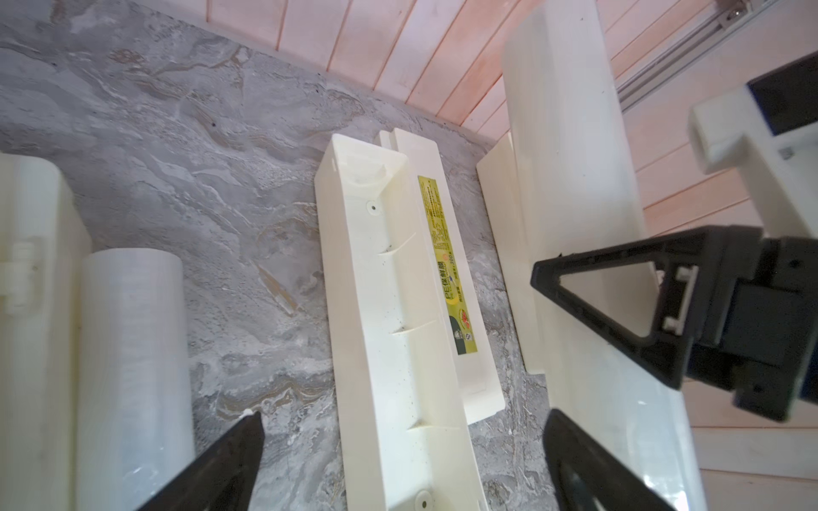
### Is the held roll seen at column 570, row 198 beyond where the jaws end up after a 0.087 meters advance along their pointing direction?
A: No B: Yes
B

### Is the yellow-green label strip seen at column 445, row 265 beyond where the jaws end up after a 0.092 meters advance along their pointing direction?
A: Yes B: No
A

### Before grasping the held roll seen at column 570, row 198, what lateral and vertical alignment move is needed?
A: 0.107 meters left; 0.039 meters up B: 0.107 meters left; 0.039 meters down C: 0.107 meters right; 0.039 meters down D: 0.107 meters right; 0.039 meters up
D

### What's the lateral misalignment of the yellow-green label strip seen at column 445, row 265 relative to the jaws?
A: 0.048 meters right B: 0.048 meters left
A

